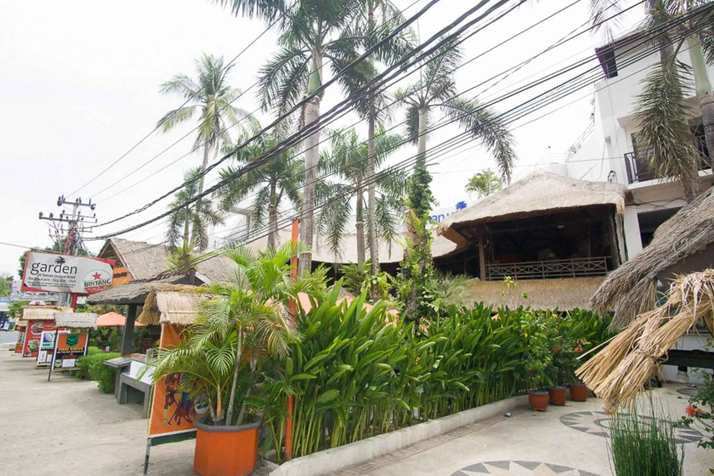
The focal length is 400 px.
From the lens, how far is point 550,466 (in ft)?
16.3

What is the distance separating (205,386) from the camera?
480 centimetres

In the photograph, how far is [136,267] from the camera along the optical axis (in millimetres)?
19000

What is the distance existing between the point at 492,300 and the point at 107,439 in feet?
36.0

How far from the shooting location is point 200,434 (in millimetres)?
4598

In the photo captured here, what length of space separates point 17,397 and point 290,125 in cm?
1044

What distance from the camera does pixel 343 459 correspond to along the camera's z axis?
4.86 m

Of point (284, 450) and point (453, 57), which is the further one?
point (453, 57)

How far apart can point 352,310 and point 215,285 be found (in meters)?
1.69

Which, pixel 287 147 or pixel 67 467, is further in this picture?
pixel 287 147

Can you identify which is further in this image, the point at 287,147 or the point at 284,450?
the point at 287,147

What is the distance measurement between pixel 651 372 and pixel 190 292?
4988mm

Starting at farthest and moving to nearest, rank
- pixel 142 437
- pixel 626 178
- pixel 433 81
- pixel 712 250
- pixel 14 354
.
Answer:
pixel 14 354, pixel 626 178, pixel 433 81, pixel 142 437, pixel 712 250

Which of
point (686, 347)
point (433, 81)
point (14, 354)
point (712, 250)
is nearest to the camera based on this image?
point (712, 250)

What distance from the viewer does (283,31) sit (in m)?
11.4

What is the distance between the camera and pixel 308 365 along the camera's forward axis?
4.52m

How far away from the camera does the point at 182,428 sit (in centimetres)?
496

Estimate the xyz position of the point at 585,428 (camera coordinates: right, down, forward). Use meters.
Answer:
(3.81, 3.18, 6.73)

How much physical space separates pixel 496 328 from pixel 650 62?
1257 cm

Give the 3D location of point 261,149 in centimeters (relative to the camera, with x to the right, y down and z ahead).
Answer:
(-426, -397, 1802)

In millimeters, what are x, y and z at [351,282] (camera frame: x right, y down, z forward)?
(-197, 1501, 13656)

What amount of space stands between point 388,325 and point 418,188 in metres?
6.66

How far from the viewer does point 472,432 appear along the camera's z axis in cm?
646
